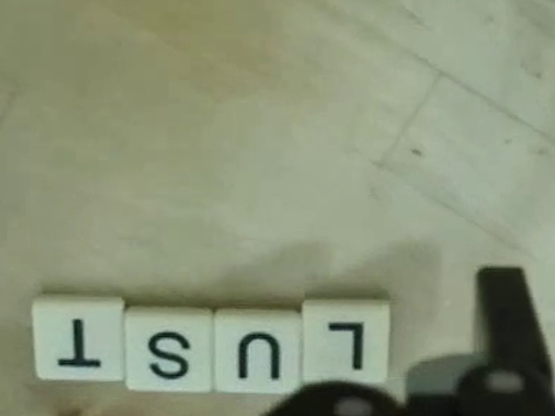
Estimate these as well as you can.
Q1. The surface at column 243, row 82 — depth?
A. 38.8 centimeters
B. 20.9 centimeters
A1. B

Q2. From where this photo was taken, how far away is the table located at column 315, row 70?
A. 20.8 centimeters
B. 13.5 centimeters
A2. A

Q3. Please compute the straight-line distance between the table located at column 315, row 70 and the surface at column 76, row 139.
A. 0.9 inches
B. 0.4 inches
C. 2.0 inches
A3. C

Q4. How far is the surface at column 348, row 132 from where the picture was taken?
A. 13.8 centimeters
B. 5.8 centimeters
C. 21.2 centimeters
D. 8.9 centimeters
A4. C

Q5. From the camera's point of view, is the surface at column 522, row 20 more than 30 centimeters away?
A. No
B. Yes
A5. A

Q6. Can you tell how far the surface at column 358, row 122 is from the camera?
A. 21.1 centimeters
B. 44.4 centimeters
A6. A

